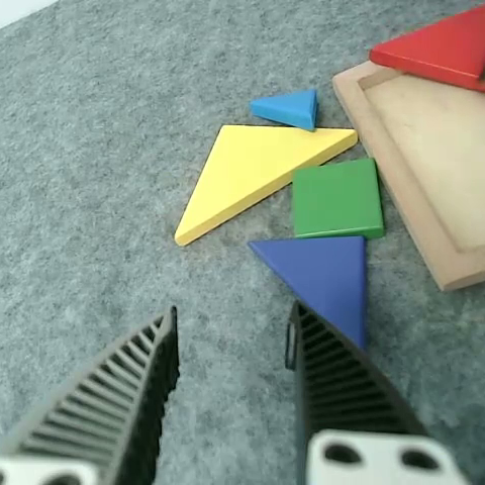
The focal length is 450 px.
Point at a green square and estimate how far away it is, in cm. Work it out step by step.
Pixel: (336, 202)
Edges: (293, 204), (379, 197)
Size in the image = sqrt((379 - 293)^2 + (204 - 197)^2) = 86 px
True size ≈ 3.3 cm
Distance = focal length * true size / size in the image = 450 * 3.3 / 86 = 17.3 cm
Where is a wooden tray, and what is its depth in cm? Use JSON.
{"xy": [463, 156], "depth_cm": 17.4}
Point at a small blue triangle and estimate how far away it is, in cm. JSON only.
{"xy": [294, 110], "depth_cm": 20.3}
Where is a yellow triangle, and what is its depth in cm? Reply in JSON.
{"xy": [252, 162], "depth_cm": 20.4}
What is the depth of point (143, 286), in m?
0.199
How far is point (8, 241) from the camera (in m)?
0.240
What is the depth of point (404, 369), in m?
0.151
